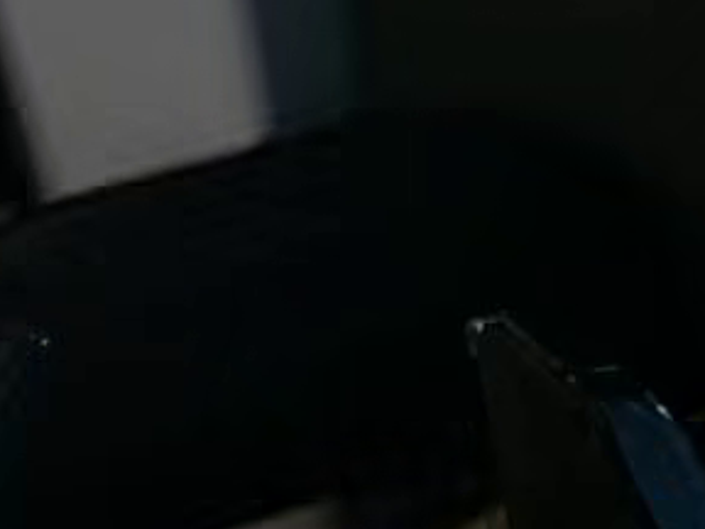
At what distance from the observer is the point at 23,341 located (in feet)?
0.335

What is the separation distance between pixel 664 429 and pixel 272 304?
382 millimetres

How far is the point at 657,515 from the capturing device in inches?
3.13

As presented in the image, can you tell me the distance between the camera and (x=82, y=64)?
502mm

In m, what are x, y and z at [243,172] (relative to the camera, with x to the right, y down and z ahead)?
(-0.052, -0.043, 0.468)

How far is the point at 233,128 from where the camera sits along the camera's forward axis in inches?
19.32

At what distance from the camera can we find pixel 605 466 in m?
0.086

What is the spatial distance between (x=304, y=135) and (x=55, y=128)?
0.149 m

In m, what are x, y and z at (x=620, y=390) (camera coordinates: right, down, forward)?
(0.023, 0.011, 0.092)

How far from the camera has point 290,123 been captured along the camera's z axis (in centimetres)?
50.7

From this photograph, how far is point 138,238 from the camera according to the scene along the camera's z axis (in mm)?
454

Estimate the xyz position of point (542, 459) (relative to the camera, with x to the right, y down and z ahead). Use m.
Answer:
(0.017, 0.018, 0.099)

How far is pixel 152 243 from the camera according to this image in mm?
454

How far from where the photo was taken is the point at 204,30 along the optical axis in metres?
0.467
